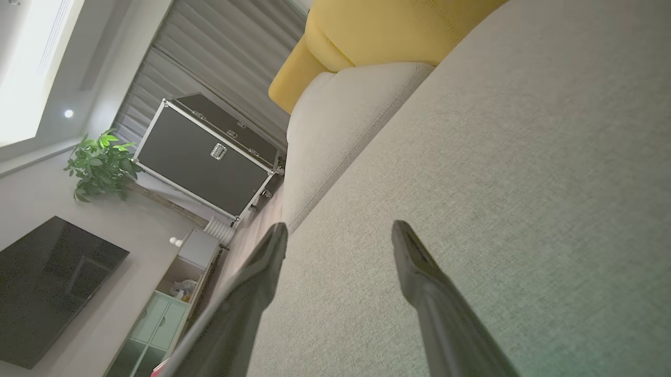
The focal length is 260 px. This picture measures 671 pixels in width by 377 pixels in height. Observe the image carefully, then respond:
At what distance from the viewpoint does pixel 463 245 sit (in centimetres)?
17.7

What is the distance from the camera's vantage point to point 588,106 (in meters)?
0.159

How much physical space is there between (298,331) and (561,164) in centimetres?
26.0

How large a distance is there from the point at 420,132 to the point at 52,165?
4067 mm

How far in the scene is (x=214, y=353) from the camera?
5.8 cm

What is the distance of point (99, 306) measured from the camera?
2107mm

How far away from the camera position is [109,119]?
3.260 metres

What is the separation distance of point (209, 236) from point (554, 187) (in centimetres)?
335.7

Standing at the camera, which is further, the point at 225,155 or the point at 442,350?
the point at 225,155

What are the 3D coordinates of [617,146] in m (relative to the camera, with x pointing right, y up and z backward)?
(0.154, 0.035, -0.134)

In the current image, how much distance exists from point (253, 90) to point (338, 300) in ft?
12.104

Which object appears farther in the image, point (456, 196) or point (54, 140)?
point (54, 140)

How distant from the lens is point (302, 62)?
2503 mm

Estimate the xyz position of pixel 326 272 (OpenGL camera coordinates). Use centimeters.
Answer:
(-1.0, -7.0, -28.4)

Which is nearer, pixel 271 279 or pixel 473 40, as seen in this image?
pixel 271 279

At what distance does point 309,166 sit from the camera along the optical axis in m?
0.725

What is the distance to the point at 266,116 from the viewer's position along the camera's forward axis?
11.571 feet
